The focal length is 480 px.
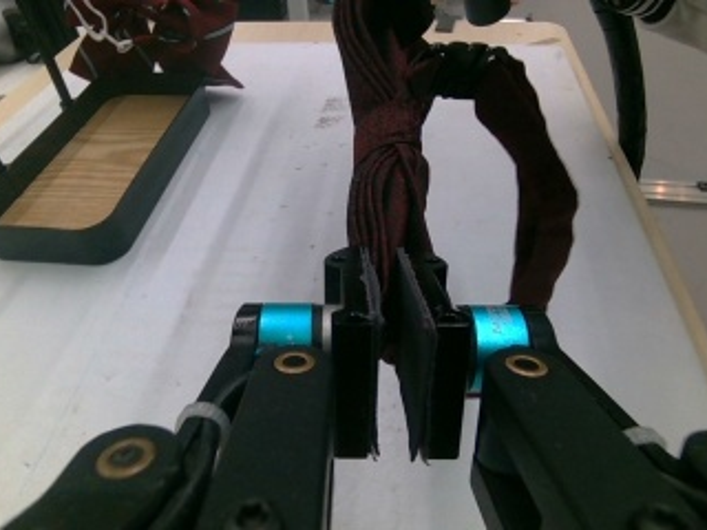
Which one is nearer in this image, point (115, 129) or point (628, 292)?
point (628, 292)

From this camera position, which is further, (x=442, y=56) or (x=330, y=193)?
(x=330, y=193)

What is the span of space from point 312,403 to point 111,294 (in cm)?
25.1

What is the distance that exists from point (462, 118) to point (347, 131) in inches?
3.72

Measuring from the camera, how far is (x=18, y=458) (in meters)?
0.207

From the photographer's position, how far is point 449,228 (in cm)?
30.4

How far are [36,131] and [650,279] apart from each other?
1.550 feet

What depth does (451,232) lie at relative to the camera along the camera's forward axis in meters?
0.302

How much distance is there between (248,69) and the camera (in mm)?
462

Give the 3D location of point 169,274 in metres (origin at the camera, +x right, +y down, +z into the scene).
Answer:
(-0.110, 0.006, 0.282)

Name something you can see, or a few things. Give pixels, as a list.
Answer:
- band (392, 166)

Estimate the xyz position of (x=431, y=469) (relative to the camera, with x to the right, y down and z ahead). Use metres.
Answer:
(0.033, 0.086, 0.203)

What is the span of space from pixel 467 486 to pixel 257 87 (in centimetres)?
37.6

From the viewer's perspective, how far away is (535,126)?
13.5 cm

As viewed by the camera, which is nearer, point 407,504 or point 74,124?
point 407,504

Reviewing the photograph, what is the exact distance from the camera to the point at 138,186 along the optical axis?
300mm

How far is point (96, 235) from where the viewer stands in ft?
0.895

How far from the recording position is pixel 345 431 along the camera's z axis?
0.080 m
